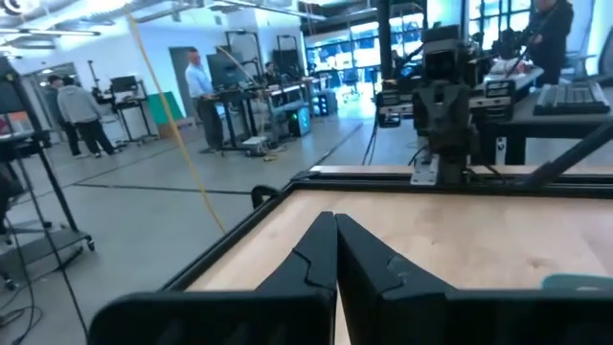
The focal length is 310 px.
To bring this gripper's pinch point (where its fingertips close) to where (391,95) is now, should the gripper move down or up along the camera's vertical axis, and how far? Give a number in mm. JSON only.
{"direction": "up", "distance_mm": 141}

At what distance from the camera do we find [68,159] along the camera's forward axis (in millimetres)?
5670

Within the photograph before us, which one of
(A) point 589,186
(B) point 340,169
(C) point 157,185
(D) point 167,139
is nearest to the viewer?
(A) point 589,186

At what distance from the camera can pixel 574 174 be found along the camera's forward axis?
603mm

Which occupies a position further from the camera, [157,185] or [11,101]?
[157,185]

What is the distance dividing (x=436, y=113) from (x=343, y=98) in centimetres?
504.6

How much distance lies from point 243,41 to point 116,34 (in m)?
2.498

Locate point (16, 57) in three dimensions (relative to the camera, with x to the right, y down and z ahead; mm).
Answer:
(-4782, -1938, 5030)

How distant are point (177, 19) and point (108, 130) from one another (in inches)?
94.13

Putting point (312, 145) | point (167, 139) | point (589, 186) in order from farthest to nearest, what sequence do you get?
point (167, 139) → point (312, 145) → point (589, 186)

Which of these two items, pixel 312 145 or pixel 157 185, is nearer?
pixel 157 185

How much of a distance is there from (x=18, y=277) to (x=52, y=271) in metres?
0.211

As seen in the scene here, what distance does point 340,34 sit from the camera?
5090 millimetres

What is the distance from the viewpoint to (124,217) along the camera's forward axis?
3083mm

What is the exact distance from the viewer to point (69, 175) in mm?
4841

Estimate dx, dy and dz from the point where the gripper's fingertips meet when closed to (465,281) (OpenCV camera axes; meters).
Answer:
(0.195, 0.119, 0.293)

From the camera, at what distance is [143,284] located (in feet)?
6.493

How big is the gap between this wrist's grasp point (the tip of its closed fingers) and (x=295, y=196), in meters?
0.642

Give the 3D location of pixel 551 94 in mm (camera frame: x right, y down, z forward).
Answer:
(773, -259, 979)

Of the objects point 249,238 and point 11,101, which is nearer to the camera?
point 249,238

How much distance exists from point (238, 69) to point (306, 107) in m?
1.281

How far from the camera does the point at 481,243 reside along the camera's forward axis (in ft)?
1.549

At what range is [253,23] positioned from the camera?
5346 millimetres

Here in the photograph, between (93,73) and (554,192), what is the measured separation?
682.7cm

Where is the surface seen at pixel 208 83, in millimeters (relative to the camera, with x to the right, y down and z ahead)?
(-1432, -1302, 4394)

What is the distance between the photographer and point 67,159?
566.9 centimetres

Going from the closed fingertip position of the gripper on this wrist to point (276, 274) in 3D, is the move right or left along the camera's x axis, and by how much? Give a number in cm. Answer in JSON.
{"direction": "left", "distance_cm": 1.7}
